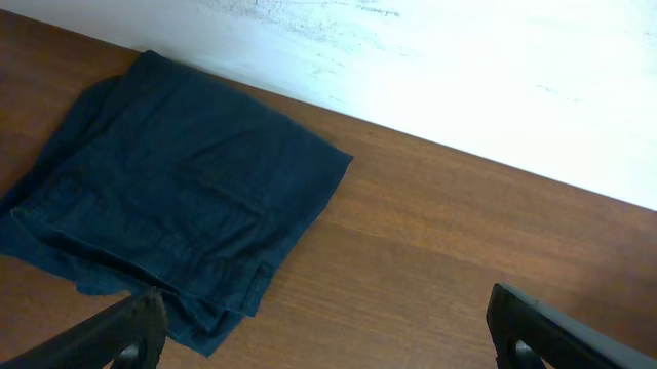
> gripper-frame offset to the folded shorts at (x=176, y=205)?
You'd move 15.6cm to the left, 9.4cm down and 22.2cm forward.
